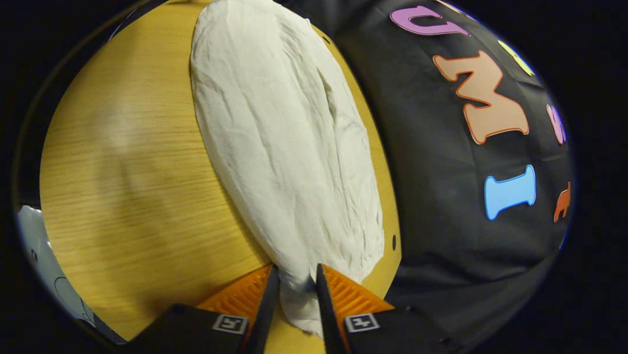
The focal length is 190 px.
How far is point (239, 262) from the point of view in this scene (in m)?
0.108

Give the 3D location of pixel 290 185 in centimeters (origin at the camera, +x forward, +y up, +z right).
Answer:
(15.3, -0.8, -1.9)

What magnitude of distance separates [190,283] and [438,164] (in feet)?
2.234

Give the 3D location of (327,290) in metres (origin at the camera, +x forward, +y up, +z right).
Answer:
(0.101, -0.083, 0.011)

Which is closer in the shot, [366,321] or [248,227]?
[366,321]

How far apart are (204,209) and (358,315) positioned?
4.44 inches

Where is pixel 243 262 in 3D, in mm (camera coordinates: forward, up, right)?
(111, -68, -49)

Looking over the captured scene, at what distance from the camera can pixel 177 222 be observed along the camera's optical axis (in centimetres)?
8.2

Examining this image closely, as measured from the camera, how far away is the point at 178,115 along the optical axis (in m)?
0.090

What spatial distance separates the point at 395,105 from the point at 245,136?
0.618 m

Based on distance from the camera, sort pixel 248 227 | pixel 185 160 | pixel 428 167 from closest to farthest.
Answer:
pixel 185 160, pixel 248 227, pixel 428 167

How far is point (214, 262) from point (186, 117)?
10.9cm

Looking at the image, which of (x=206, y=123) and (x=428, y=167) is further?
(x=428, y=167)

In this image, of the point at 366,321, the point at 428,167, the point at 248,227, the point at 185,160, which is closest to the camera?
the point at 366,321

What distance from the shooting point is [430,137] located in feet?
1.722

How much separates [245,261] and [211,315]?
5.9cm

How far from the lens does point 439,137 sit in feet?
1.661

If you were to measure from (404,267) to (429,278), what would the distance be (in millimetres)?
145

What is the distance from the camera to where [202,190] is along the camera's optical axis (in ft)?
0.328

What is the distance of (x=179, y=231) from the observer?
82 millimetres

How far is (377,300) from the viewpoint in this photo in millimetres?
86

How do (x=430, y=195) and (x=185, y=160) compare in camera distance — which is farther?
(x=430, y=195)

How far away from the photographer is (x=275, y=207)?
136mm
